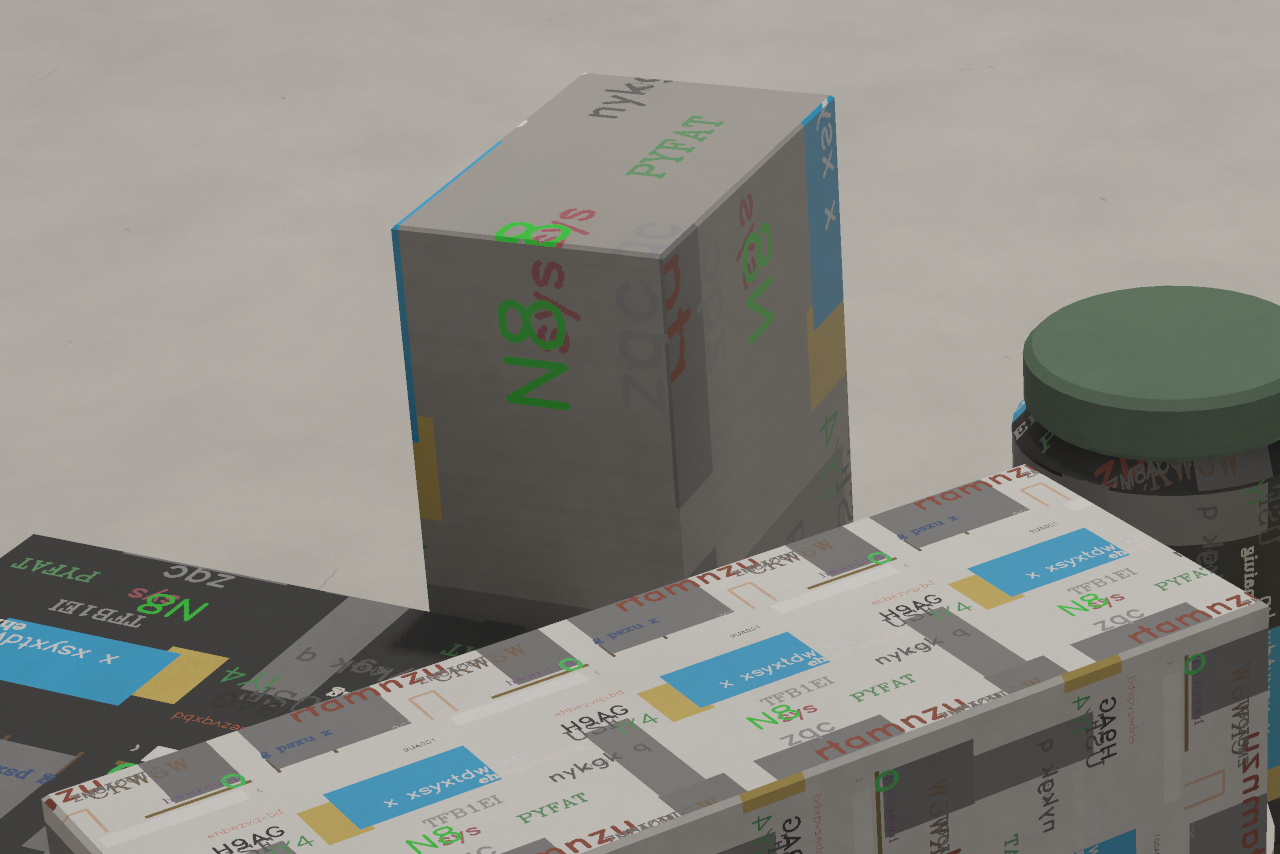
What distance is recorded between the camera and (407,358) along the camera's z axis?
799 mm

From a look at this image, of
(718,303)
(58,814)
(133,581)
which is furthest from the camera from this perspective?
(133,581)

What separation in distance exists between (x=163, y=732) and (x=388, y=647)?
5.6 centimetres

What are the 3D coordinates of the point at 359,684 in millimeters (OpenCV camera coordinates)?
(-60, 56, 795)

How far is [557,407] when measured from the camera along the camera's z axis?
2.585 ft

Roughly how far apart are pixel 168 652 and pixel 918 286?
1.352 feet

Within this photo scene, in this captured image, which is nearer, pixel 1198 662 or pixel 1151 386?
pixel 1198 662

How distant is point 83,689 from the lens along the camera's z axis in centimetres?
80.1

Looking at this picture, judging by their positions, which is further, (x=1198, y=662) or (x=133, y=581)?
(x=133, y=581)

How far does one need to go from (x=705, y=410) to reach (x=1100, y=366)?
0.300ft

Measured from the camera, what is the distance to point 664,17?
141.7cm

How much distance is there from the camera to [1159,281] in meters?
1.158

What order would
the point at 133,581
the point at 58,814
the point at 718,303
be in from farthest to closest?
the point at 133,581, the point at 718,303, the point at 58,814

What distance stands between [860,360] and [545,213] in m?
0.344

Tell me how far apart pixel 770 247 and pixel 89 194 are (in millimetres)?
521

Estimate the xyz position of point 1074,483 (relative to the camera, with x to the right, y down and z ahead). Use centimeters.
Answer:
(9.6, 1.2, 81.2)

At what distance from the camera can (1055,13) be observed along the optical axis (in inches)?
54.80

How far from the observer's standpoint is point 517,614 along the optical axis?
0.816 metres

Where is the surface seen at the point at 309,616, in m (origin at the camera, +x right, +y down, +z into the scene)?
(-0.074, 0.042, 0.825)

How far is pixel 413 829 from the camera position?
19.09 inches

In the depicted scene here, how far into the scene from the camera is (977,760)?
1.664 feet

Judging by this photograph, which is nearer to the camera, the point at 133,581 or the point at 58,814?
the point at 58,814

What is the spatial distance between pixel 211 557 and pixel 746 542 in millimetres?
248
